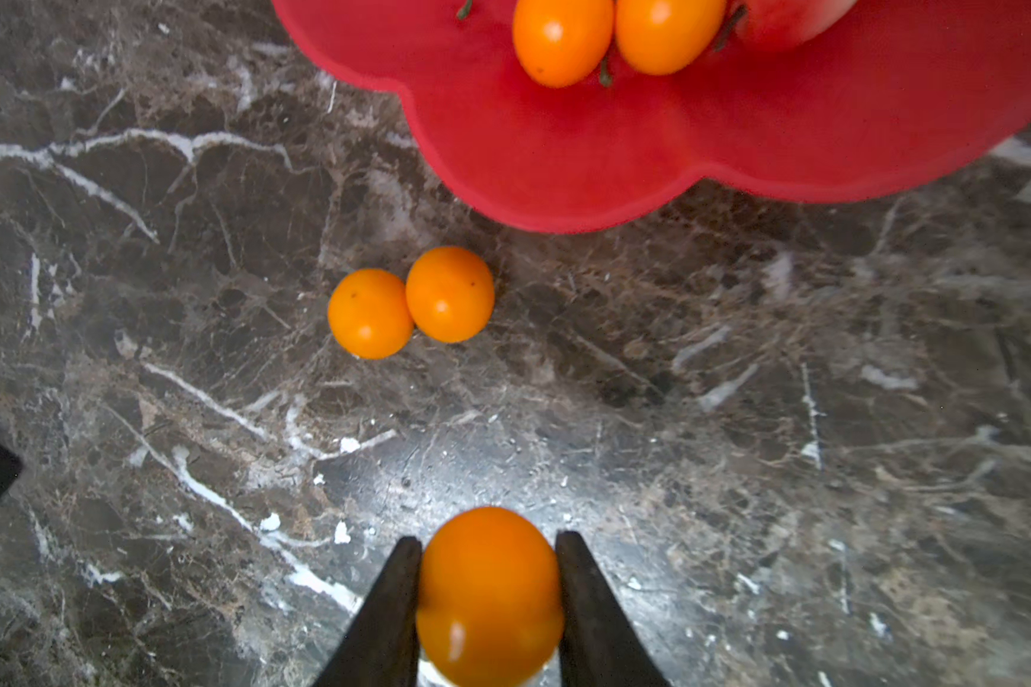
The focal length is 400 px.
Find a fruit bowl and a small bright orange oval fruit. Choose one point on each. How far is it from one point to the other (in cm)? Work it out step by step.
Fruit bowl: at (849, 118), depth ~ 10.2 cm
Small bright orange oval fruit: at (564, 7), depth ~ 12.5 cm
Gap in the image plane ~ 8.2 cm
Depth gap = 12.5 - 10.2 = 2.3 cm
Straight-line distance = sqrt(gap in the image plane**2 + depth gap**2) = sqrt(8.2**2 + 2.3**2) = 8.5 cm
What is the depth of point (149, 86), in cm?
20.2
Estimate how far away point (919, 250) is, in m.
0.131
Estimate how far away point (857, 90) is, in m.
0.106
